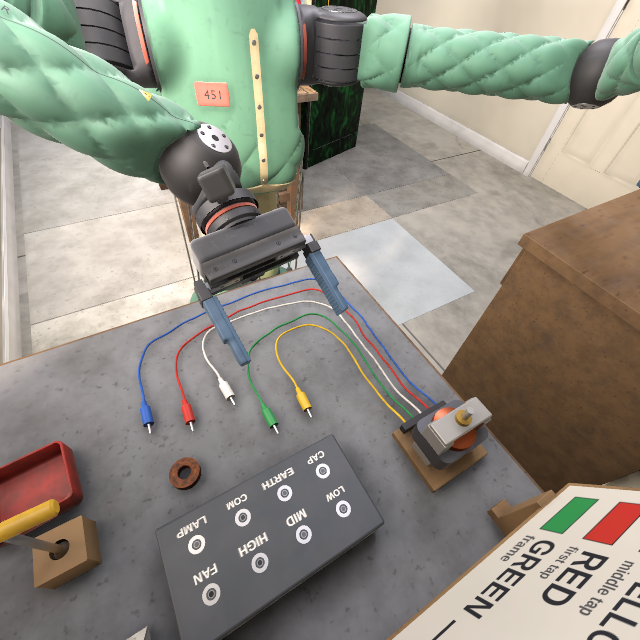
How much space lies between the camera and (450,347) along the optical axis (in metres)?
1.585

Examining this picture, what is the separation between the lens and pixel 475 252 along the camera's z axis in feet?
6.753

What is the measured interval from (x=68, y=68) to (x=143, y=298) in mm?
1496

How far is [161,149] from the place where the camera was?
0.342 meters

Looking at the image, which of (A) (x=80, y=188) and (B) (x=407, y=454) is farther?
(A) (x=80, y=188)

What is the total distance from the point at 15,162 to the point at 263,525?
3098mm

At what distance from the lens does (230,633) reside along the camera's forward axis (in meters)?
0.331

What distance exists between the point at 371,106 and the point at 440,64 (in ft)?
10.662

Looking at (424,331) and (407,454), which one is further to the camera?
(424,331)

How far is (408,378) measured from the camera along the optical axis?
0.529 meters

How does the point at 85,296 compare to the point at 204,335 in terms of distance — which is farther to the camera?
the point at 85,296

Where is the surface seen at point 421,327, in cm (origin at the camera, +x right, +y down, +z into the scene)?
(48.9, 3.6, 165.0)

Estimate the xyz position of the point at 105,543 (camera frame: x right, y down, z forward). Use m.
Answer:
(-0.231, 0.241, 0.369)

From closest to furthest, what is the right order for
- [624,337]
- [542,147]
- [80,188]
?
[624,337] → [80,188] → [542,147]

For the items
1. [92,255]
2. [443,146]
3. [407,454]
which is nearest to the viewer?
[407,454]

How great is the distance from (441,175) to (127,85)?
2.742 meters

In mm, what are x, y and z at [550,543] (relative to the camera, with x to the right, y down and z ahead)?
(189, 183, 281)

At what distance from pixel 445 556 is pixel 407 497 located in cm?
6.8

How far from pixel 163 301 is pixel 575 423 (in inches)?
63.83

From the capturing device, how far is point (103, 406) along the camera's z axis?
18.33 inches

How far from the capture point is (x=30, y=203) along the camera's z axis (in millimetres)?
2046

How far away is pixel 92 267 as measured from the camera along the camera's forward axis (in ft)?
5.721

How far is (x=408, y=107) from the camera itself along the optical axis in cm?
353.1
